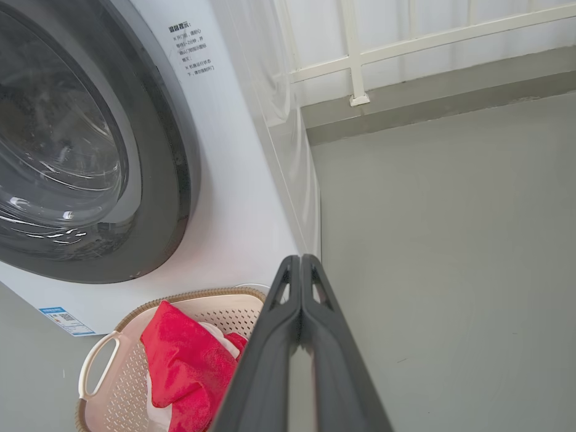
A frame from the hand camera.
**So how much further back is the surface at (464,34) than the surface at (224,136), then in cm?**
62.2

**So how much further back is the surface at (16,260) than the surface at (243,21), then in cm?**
10.8

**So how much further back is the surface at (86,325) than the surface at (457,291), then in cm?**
12.3

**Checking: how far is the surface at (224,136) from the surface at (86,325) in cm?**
58.8

